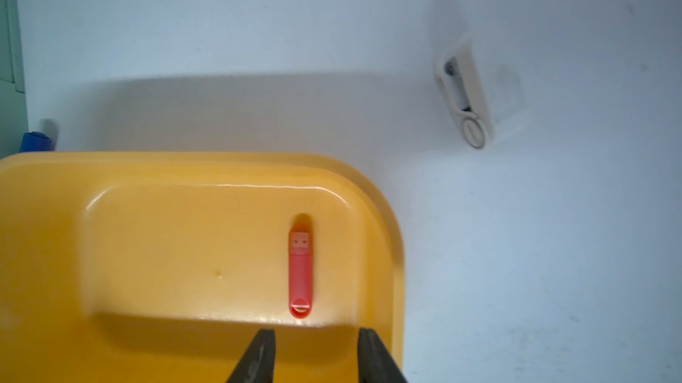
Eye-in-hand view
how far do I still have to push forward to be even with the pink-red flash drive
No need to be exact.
~8 centimeters
